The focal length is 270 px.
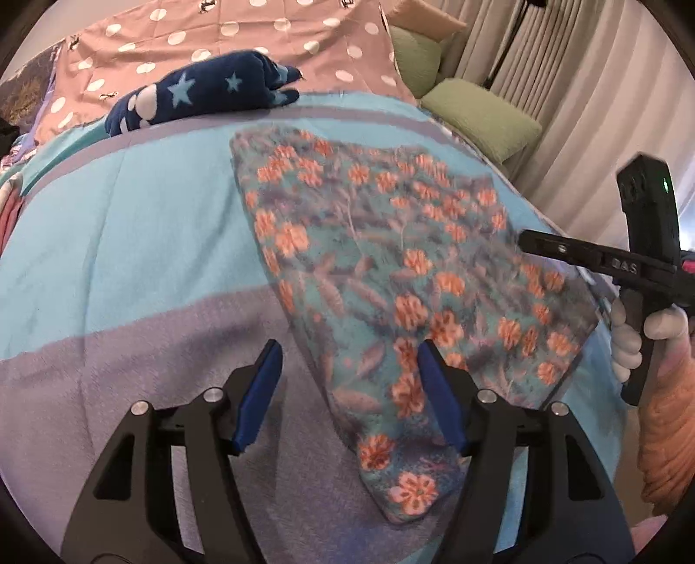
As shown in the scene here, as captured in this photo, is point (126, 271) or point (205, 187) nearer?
point (126, 271)

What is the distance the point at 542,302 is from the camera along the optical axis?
159mm

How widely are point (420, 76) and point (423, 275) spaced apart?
1347 millimetres

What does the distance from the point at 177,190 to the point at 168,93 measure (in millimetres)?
256

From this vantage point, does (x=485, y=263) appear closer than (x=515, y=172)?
Yes

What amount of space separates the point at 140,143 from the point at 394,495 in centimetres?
40.5

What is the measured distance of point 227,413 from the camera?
0.067 metres

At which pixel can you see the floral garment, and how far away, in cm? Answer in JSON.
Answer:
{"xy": [391, 269], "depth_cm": 14.6}

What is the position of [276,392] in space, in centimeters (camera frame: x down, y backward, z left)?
(5.5, -11.4, 3.3)

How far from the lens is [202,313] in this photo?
0.411ft

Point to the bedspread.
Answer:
[108, 243]

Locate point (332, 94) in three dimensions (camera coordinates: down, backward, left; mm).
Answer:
(-549, -671, 41)

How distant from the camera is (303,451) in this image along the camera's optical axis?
9.9 cm

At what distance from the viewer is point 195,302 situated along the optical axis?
0.129m

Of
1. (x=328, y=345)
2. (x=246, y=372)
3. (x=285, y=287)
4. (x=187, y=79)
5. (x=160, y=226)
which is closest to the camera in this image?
(x=246, y=372)

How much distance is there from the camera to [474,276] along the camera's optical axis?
0.527 feet

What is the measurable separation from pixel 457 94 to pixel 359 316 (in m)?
1.271

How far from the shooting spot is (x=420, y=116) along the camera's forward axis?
2.020 ft

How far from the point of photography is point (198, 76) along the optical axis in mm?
262
